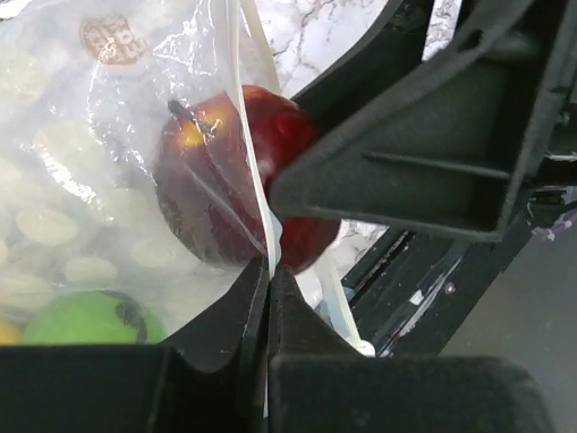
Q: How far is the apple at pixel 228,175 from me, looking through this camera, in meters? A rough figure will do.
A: 0.16 m.
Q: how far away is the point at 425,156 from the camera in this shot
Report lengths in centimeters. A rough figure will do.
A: The depth is 15 cm.
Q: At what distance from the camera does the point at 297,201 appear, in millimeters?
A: Its depth is about 154 mm.
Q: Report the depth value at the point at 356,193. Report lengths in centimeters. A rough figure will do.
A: I'd say 16 cm.
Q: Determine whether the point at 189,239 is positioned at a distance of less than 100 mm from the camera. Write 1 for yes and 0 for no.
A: 0
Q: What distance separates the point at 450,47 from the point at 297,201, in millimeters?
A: They're about 69 mm apart.
